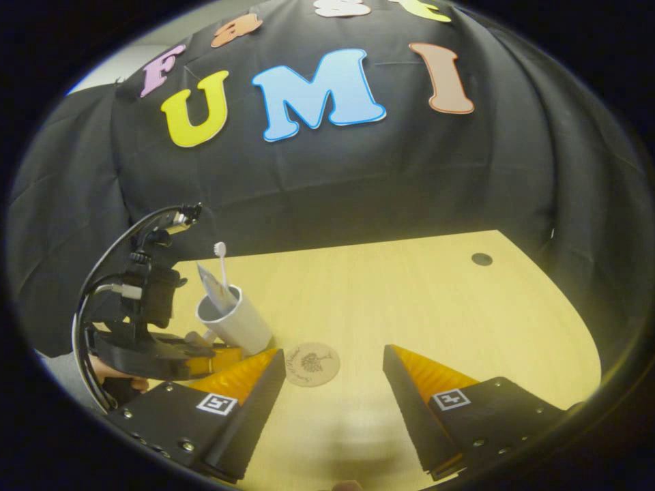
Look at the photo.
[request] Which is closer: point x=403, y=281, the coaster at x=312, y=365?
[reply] The coaster at x=312, y=365
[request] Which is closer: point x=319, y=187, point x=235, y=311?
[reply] Point x=235, y=311
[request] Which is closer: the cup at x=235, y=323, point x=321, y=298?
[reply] The cup at x=235, y=323
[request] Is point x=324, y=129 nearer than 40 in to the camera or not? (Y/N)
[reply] Y
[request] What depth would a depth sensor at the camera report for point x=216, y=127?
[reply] 22.5 in
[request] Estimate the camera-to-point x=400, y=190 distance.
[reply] 23.2 in
